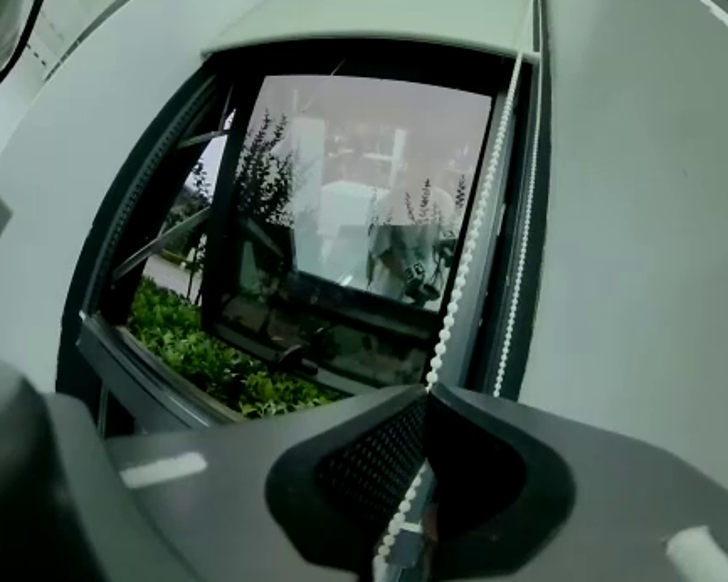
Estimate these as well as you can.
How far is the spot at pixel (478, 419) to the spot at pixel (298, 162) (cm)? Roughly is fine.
67cm.
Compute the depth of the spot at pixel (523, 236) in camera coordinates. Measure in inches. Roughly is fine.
8in.
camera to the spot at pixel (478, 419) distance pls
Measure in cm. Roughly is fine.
7cm.
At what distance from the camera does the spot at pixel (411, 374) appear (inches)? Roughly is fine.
25in.
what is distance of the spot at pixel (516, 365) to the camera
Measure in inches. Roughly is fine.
8in.
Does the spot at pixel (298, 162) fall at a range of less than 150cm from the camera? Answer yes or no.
Yes.
